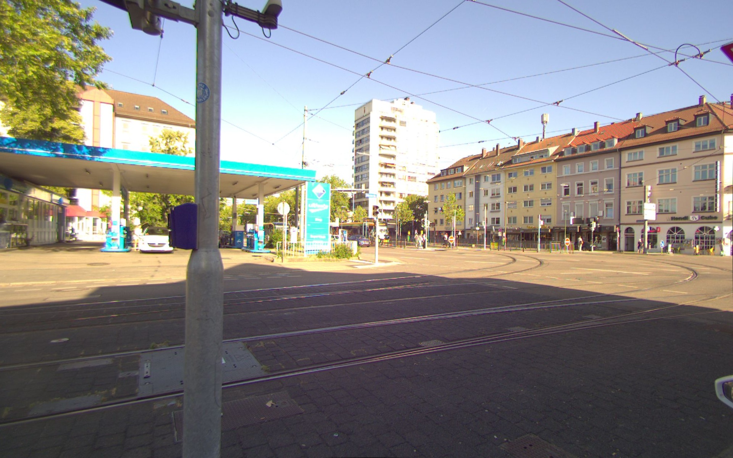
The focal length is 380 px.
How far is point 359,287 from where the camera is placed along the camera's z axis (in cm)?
914

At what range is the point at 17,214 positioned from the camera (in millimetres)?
24222

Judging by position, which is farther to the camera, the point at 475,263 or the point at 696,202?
the point at 696,202

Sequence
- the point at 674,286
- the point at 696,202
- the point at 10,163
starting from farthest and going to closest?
the point at 696,202, the point at 10,163, the point at 674,286

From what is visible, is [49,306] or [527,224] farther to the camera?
[527,224]

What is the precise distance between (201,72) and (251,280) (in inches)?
388

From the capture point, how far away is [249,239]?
2648 centimetres

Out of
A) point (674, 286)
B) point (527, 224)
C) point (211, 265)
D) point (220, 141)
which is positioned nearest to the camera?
point (220, 141)

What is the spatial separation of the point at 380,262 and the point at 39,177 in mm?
25683

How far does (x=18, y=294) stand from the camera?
8057 mm

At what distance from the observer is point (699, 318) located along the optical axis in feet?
21.3

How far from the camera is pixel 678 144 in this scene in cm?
4860

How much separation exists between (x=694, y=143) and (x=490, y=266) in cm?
4920

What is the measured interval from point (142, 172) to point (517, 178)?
62.7 m

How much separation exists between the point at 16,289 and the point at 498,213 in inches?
2868

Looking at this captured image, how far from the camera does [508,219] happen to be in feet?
236

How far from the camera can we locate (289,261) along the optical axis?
17.2m

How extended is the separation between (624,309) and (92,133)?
58943 millimetres

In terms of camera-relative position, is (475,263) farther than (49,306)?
Yes

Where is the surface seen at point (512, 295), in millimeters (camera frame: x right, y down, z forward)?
(3184, 1355, 8328)

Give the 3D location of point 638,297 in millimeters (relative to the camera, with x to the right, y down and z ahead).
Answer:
(6037, 1418, 8437)

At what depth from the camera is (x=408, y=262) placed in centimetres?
1825

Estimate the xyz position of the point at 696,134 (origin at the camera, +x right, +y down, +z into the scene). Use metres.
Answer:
(40.94, -11.71, 46.99)
